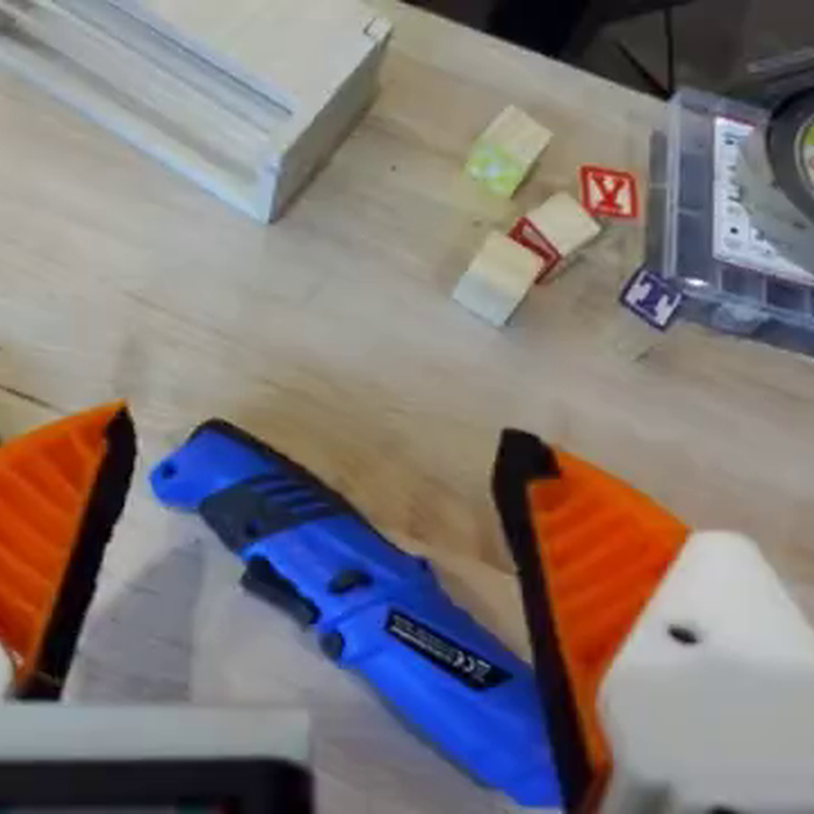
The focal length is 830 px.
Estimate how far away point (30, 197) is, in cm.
40.7
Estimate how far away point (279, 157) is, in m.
0.38
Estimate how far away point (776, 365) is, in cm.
43.7
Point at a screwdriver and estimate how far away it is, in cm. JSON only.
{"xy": [356, 607], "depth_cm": 31.1}
